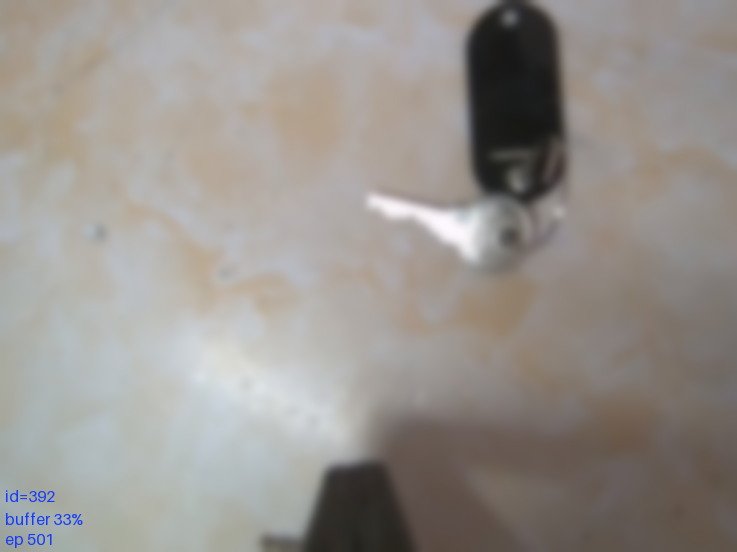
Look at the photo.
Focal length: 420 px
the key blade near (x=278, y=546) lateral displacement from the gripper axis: 21 millimetres to the left.
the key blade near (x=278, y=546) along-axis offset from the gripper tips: 7 millimetres.
